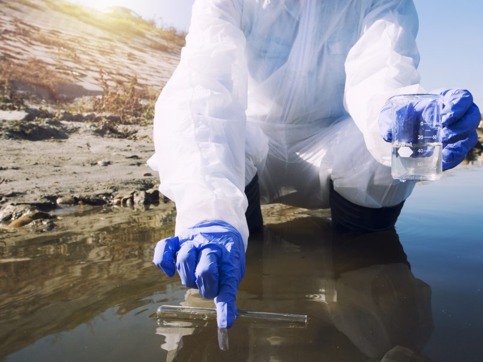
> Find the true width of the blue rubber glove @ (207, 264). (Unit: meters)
0.093 meters
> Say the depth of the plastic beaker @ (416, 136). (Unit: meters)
About 0.600 meters.
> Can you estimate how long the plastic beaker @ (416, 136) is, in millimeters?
94 millimeters.
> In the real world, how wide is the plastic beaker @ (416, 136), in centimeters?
I'd say 5.3 centimeters.
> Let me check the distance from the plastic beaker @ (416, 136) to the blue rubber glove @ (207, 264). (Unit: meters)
0.271 meters or so.
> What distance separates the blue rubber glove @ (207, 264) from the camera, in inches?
Approximately 19.8 inches.
